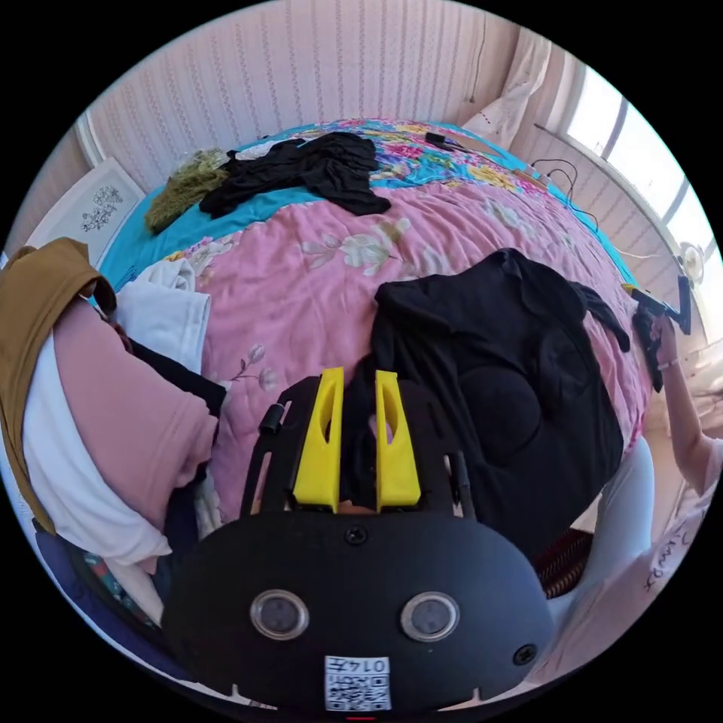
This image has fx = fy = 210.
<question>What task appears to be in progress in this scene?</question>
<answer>Sorting or folding clothes</answer>
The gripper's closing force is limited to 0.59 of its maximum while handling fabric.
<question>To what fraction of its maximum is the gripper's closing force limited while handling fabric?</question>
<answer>The closing force is limited to 0.59 of its maximum.</answer>
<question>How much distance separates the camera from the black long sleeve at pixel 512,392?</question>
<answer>27.3 cm</answer>
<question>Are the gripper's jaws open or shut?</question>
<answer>The gripper's jaws are open, with a gap between them.</answer>
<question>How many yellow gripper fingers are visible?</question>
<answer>Two</answer>
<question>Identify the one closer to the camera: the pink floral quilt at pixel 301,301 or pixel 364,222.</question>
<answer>the pink floral quilt at pixel 301,301</answer>
